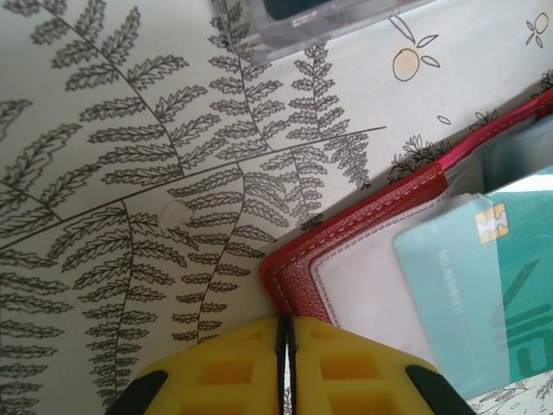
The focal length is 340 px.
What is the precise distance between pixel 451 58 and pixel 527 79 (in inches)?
1.35

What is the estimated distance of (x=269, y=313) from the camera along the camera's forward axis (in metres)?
0.09

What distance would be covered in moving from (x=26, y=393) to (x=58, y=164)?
50mm

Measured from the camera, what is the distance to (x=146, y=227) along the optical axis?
0.07 metres

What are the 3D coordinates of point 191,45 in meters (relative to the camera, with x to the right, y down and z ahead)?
(-0.017, -0.031, 0.065)

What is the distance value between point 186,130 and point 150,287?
3.6 centimetres

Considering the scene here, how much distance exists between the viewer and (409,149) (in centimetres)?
9.4

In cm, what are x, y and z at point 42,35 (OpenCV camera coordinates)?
(-3.9, -2.9, 5.5)

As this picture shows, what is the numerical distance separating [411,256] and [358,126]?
39 mm

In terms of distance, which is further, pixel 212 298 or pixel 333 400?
pixel 212 298

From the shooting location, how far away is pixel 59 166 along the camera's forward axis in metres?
0.06

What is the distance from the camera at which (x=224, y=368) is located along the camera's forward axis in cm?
7.0

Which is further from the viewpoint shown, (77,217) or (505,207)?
(505,207)

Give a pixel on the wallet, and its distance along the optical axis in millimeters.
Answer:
(372,201), 90 millimeters

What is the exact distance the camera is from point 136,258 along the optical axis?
0.237ft

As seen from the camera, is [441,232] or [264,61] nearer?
[264,61]

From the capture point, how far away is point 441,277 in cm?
9.7

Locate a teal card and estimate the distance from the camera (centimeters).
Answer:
(471,297), 10.1 centimeters

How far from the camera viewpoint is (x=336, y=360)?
2.73 inches
